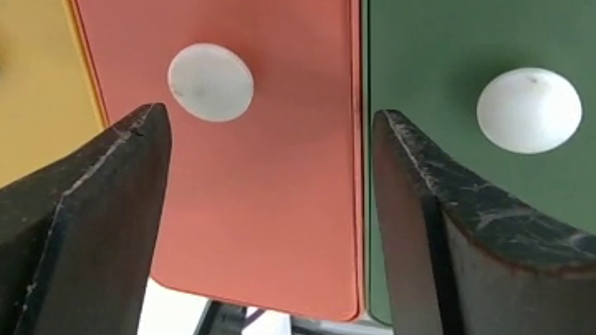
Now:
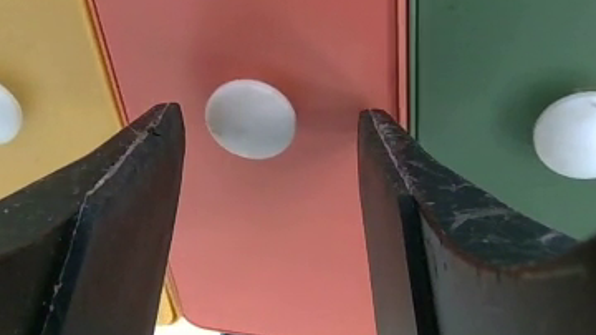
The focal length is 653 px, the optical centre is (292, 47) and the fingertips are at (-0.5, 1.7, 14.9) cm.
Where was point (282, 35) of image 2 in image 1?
[241, 2]
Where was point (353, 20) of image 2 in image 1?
out of view
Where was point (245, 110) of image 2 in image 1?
[206, 73]
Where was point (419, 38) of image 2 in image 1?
[370, 10]
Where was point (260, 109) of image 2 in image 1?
[220, 73]
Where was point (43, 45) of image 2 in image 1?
[18, 4]
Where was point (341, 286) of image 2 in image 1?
[307, 249]
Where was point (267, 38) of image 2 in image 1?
[227, 5]
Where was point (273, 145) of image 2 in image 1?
[233, 108]
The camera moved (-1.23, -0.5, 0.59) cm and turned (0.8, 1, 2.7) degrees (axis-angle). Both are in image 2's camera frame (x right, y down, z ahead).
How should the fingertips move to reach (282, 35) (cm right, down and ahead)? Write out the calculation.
In image 1: (241, 2)
Lens distortion: small
Corrected for the turn = (241, 2) rotated by (-0.8, -1, -2.7) degrees = (228, 14)
Parallax in x = 228 − 282 = -54 px
Pixels from centre = 228 − 292 = -64 px
Depth = (focal length × move right − pixels from centre × move ahead) / parallax = (653 × (-1.23) − (-64) × 0.59) / (-54) = (-803.19 − (-37.76)) / (-54) = -765.43 / (-54) = 14.2 cm
Right of the camera = (x − centre x) × depth / focal length = (282 − 292) × 14.2 / 653 = -0.2 cm
Down from the camera = (y − centre y) × depth / focal length = (35 − 47) × 14.2 / 653 = -0.3 cm
From the fingertips = (right, down, depth) − fingertips = (-0.2, -0.3, 14.2) − (-0.5, 1.7, 14.9) = (0.3, -2.0, -0.7) cm
Between the fingers? maybe
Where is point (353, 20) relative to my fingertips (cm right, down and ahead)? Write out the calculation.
In image 1: out of view, so can't triangulate
Depth ≈ 13.5 cm
Right of the camera = (x − centre x) × depth / focal length = (353 − 292) × 13.5 / 653 = 1.3 cm
Down from the camera = (y − centre y) × depth / focal length = (20 − 47) × 13.5 / 653 = -0.6 cm
From the fingertips = (right, down, depth) − fingertips = (1.3, -0.6, 13.5) − (-0.5, 1.7, 14.9) = (1.8, -2.3, -1.4) cm
Between the fingers? no
